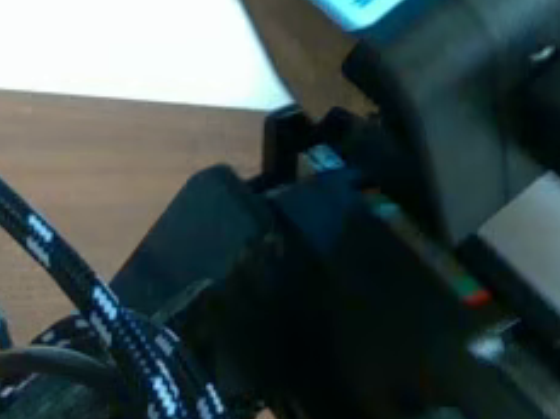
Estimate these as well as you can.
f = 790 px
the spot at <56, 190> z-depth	66.6 centimetres
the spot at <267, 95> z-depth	94.4 centimetres
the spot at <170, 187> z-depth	75.2 centimetres
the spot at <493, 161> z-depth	9.1 centimetres
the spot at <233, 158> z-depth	84.5 centimetres
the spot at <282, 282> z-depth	15.1 centimetres
